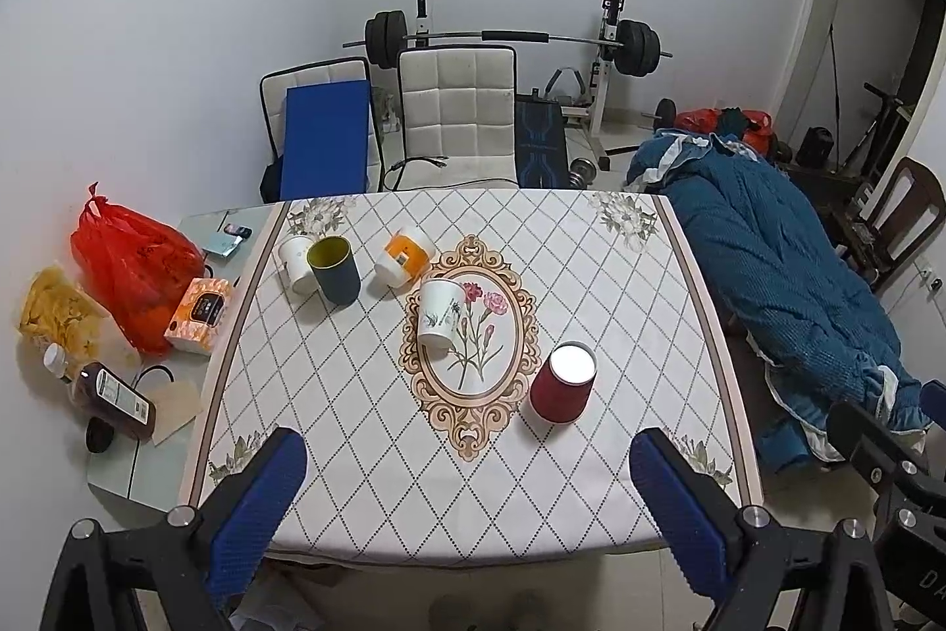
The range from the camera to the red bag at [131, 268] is 54.5 centimetres.
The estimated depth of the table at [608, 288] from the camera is 69.9 centimetres.
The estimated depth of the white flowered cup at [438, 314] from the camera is 59.0 centimetres.
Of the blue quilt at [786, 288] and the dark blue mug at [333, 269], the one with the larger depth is the blue quilt.
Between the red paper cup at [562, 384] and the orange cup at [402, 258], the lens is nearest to the red paper cup.
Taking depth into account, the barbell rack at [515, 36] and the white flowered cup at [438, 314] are 185.2 centimetres apart.
